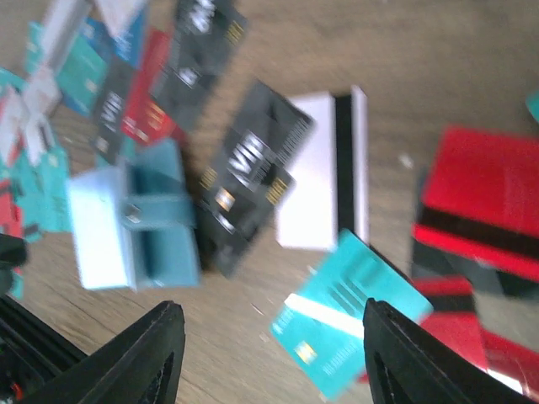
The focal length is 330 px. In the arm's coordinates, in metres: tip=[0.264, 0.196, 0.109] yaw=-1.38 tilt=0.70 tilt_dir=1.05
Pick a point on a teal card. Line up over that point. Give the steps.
Teal card: pixel (318, 324)
Where the gripper would land: (366, 266)
Offset right in the picture ≈ -0.029 m
Offset up in the picture ≈ -0.037 m
Picture right, in the arm's axes = (cos(yaw), sin(yaw)) = (cos(-1.38), sin(-1.38)) = (0.190, -0.982)
Picture up, in the arm's axes = (-sin(yaw), cos(yaw)) = (0.982, 0.190)
Move = offset right × picture right + offset up × picture up = -0.029 × (0.190, -0.982) + (-0.037) × (0.982, 0.190) = (-0.042, 0.021) m
Goal = tip + move = (0.264, 0.196) + (-0.042, 0.021) = (0.222, 0.217) m
Distance to move = √((-0.042)² + 0.021²) = 0.047 m
Lined up already (within 0.02 m)? 0.047 ≥ 0.02, so no
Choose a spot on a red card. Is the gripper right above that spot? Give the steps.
Red card: pixel (480, 214)
Where the gripper would land: (366, 266)
Offset right in the picture ≈ 0.050 m
Offset up in the picture ≈ 0.029 m
Picture right, in the arm's axes = (cos(yaw), sin(yaw)) = (cos(-1.38), sin(-1.38)) = (0.190, -0.982)
Picture up, in the arm's axes = (-sin(yaw), cos(yaw)) = (0.982, 0.190)
Move = offset right × picture right + offset up × picture up = 0.050 × (0.190, -0.982) + 0.029 × (0.982, 0.190) = (0.038, -0.044) m
Goal = tip + move = (0.264, 0.196) + (0.038, -0.044) = (0.302, 0.152) m
Distance to move = √(0.038² + (-0.044)²) = 0.058 m
Lined up (within 0.02 m)? 0.058 ≥ 0.02, so no
